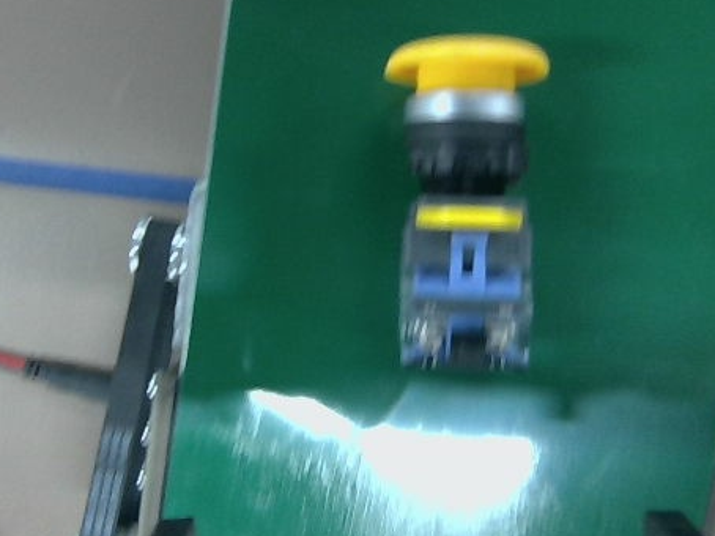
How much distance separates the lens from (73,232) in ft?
0.892

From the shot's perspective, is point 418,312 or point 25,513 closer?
point 418,312

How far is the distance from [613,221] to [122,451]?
6.07 inches

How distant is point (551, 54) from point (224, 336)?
0.114 m

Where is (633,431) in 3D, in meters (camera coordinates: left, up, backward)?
(-0.074, -0.044, -0.196)

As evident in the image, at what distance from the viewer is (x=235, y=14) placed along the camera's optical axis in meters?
0.191

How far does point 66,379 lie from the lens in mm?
272

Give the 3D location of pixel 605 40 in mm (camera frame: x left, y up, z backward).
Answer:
(-63, 58, -187)

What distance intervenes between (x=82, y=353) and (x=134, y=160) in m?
0.076

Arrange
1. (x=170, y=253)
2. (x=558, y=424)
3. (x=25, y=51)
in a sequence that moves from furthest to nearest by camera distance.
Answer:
(x=25, y=51) > (x=170, y=253) > (x=558, y=424)

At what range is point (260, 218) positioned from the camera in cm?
19.6

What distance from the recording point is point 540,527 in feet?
0.657

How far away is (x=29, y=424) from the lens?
28.0 centimetres

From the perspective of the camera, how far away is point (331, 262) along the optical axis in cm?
19.6

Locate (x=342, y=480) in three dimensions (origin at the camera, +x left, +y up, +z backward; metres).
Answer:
(0.004, -0.059, -0.202)

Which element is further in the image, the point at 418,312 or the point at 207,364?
the point at 207,364

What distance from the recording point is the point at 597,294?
0.193m

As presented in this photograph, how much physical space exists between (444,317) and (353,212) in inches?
1.58

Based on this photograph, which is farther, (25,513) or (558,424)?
(25,513)

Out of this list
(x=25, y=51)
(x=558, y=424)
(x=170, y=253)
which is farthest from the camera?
(x=25, y=51)

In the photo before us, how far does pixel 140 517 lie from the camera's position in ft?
0.679

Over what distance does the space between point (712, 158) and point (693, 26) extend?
0.034 m

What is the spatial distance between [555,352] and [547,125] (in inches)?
2.36
